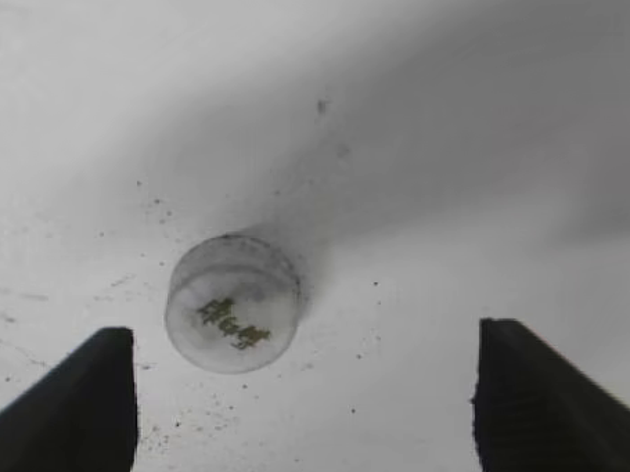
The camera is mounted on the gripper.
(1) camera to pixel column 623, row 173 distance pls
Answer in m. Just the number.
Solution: 0.143
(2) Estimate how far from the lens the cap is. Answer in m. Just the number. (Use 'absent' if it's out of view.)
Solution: 0.142
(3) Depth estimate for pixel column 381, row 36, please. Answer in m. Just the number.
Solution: 0.129
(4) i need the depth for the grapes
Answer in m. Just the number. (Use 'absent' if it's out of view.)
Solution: absent
